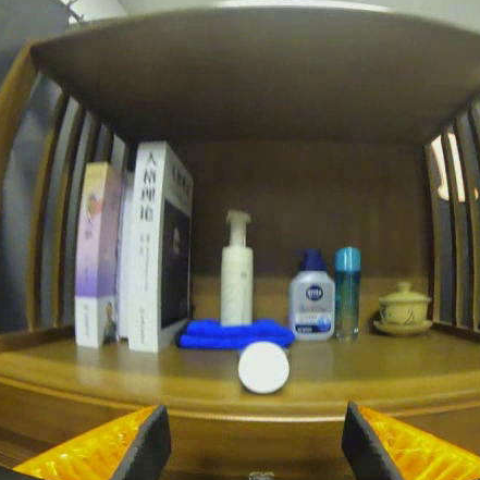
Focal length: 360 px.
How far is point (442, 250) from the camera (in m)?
0.543
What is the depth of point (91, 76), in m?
0.351
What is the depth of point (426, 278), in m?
0.579
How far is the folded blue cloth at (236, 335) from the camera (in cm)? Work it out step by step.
Actual size ≈ 14.0 cm
Edge pixels: (179, 335), (295, 335)
Size in the image = 295 − 179 = 116 px
Depth = focal length × actual size ÷ size in the image = 360 × 14.0 ÷ 116 = 43.4 cm
